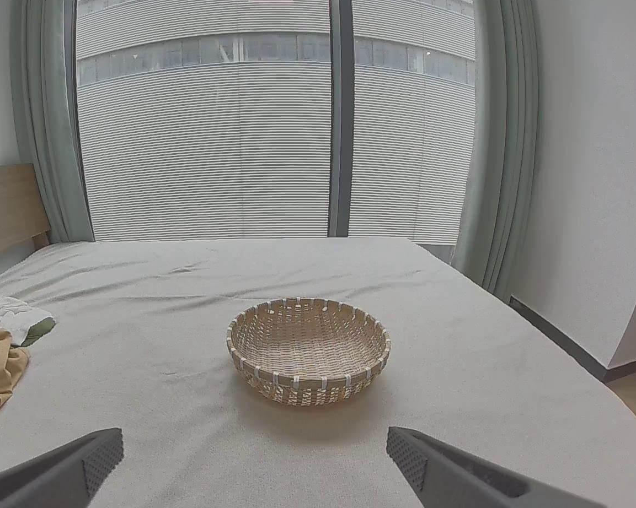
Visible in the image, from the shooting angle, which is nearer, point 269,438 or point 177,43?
point 269,438

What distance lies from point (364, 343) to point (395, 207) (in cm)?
111.8

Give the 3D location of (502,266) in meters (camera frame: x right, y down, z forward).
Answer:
(1.065, 0.050, 1.552)

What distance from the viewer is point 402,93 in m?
1.37

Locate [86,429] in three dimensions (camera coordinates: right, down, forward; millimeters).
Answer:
(-335, 259, 284)

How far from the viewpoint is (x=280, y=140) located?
4.683ft

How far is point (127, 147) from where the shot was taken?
125.3 centimetres

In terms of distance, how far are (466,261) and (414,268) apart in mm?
645

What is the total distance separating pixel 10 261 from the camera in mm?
898

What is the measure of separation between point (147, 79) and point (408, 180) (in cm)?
143.4

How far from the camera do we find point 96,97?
114.3cm

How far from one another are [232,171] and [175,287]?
0.83 metres

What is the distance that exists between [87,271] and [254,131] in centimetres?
102.3

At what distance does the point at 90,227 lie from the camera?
122.8 centimetres

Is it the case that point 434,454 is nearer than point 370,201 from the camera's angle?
Yes

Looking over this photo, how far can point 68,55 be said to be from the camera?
1.00 m

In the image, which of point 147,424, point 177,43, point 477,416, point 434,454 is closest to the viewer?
point 434,454

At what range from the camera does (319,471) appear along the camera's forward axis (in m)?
0.29

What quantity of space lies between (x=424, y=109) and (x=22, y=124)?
6.855ft

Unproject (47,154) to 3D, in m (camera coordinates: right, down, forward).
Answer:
(-1.327, -0.566, 1.018)

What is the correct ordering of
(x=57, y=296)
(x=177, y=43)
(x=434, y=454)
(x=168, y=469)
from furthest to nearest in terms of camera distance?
(x=177, y=43) → (x=57, y=296) → (x=168, y=469) → (x=434, y=454)

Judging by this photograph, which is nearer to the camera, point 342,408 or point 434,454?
point 434,454

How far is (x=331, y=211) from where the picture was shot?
152.0cm
